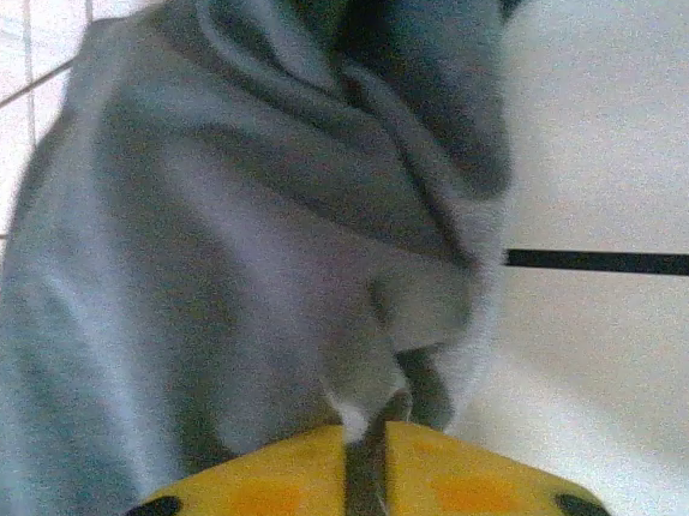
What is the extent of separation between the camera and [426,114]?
11.0 cm

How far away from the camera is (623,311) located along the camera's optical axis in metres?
0.092

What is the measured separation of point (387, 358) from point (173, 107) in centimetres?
7.5

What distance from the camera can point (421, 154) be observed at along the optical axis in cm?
10.5

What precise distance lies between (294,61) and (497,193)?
0.181ft

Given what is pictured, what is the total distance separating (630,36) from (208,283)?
0.096 metres

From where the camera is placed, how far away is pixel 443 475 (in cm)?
6.8

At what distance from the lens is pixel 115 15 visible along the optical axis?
234 millimetres

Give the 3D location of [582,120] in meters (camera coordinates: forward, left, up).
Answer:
(0.096, -0.049, 0.028)

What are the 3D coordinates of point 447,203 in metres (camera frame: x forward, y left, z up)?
(0.104, -0.023, 0.012)

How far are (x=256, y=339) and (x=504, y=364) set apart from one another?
57 mm

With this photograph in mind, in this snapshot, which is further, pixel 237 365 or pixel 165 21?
pixel 165 21

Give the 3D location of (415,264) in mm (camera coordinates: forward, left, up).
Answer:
(98, -15, -1)

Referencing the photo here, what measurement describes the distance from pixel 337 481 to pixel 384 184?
2.41 inches

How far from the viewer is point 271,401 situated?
90 millimetres

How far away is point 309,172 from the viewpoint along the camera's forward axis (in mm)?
105

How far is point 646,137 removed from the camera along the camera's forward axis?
0.089m

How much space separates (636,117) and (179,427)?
107mm

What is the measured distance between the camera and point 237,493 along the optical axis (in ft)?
0.217

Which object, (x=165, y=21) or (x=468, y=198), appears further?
(x=165, y=21)

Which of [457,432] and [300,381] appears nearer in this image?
[300,381]
